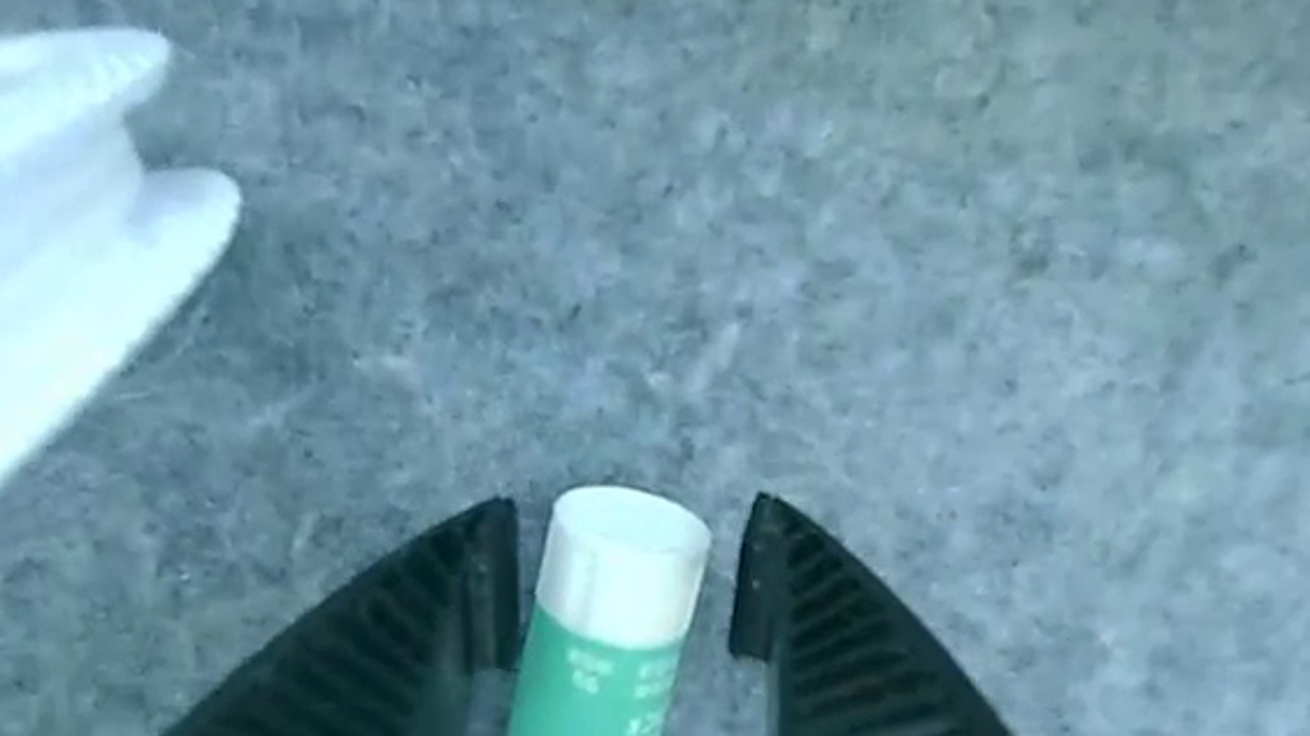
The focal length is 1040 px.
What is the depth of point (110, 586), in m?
0.146
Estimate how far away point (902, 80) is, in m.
0.124
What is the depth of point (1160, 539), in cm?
13.4
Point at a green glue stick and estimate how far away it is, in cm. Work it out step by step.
Location: (602, 706)
Opposite edges: (517, 681), (665, 713)
Span in pixels = sqrt((665 - 517)**2 + (713 - 681)**2) = 151 px
Actual span ~ 1.9 cm
Depth = focal length * actual span / span in pixels = 1040 * 1.9 / 151 = 13.1 cm
